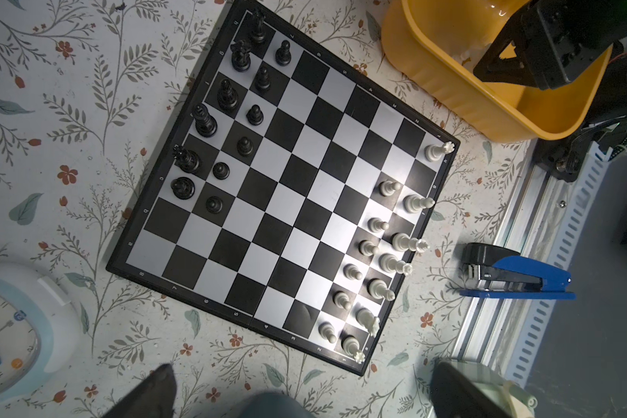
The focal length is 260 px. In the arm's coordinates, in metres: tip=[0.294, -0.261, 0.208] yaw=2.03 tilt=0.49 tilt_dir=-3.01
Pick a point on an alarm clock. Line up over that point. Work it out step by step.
Alarm clock: pixel (6, 329)
Spot straight below the gripper: (271, 281)
Gap right in the picture: about -0.219 m
Gap up in the picture: about -0.027 m
Picture right, in the arm's axes = (cos(yaw), sin(yaw)) = (cos(2.03), sin(2.03)) = (-0.443, 0.896)
Picture up, in the arm's axes = (-sin(yaw), cos(yaw)) = (-0.896, -0.443)
Move = gap right * picture right + gap up * picture up = -0.219 * (-0.443, 0.896) + (-0.027) * (-0.896, -0.443) = (0.121, -0.184) m
Target = tip + move = (0.294, -0.261) + (0.121, -0.184) = (0.415, -0.445) m
Distance to move = sqrt(0.121^2 + (-0.184)^2) = 0.220 m
Already lined up (within 0.02 m)? 0.220 >= 0.02, so no
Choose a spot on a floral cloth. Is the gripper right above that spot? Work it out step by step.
Floral cloth: pixel (61, 77)
Spot straight below the gripper: (271, 281)
Gap right in the picture: about -0.192 m
Gap up in the picture: about 0.182 m
Picture right, in the arm's axes = (cos(yaw), sin(yaw)) = (cos(2.03), sin(2.03)) = (-0.443, 0.896)
Picture up, in the arm's axes = (-sin(yaw), cos(yaw)) = (-0.896, -0.443)
Move = gap right * picture right + gap up * picture up = -0.192 * (-0.443, 0.896) + 0.182 * (-0.896, -0.443) = (-0.078, -0.253) m
Target = tip + move = (0.294, -0.261) + (-0.078, -0.253) = (0.216, -0.514) m
Distance to move = sqrt((-0.078)^2 + (-0.253)^2) = 0.265 m
Lined up (within 0.02 m)? 0.265 >= 0.02, so no
